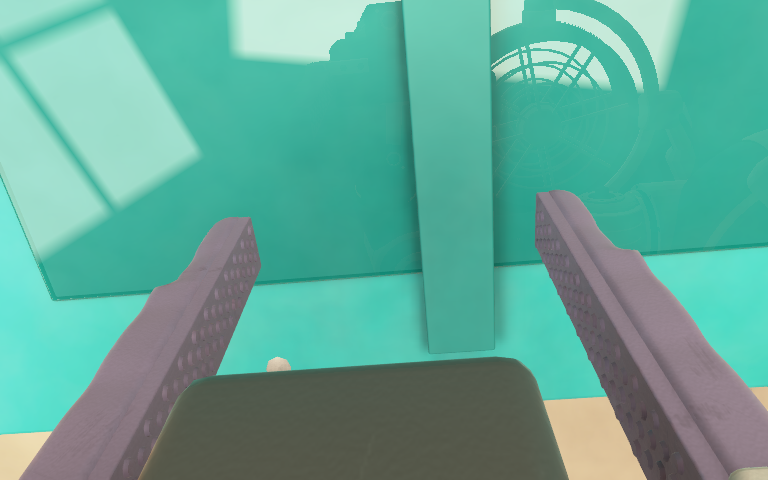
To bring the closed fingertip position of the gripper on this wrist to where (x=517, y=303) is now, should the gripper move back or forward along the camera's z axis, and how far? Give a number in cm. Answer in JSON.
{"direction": "forward", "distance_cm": 8.8}

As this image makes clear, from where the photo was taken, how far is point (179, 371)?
11.1 centimetres

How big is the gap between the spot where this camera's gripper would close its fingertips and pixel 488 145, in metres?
0.069

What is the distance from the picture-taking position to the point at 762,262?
0.246 meters

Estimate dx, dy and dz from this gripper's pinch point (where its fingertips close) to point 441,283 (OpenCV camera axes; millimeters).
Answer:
(21, 21, 76)

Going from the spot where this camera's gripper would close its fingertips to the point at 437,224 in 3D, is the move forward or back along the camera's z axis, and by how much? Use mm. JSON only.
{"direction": "forward", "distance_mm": 64}

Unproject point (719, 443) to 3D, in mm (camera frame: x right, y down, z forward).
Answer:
(45, 27, 78)

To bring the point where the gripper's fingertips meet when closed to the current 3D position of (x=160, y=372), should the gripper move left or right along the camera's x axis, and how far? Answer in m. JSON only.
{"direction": "left", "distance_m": 0.044}

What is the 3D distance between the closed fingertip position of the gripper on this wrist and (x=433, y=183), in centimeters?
6.1

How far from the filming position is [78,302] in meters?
0.260

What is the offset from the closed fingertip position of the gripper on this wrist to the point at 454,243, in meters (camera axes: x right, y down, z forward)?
(0.026, 0.004, 0.067)

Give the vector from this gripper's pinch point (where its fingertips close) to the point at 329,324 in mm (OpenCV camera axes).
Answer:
(-28, 41, 95)

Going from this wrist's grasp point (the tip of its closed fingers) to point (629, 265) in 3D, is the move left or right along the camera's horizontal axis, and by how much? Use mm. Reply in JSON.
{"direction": "right", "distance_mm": 49}

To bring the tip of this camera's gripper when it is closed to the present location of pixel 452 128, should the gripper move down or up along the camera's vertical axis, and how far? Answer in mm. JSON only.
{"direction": "up", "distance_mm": 39}

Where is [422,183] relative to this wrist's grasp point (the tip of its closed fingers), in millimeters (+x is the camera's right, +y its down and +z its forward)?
(12, -19, 56)

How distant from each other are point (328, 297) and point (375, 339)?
0.101ft

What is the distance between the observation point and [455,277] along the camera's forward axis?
0.243 metres

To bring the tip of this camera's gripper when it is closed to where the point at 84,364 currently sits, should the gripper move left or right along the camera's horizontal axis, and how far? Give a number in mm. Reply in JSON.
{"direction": "left", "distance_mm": 146}

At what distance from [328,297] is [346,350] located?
1.18 inches

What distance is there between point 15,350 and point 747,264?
1.090 ft
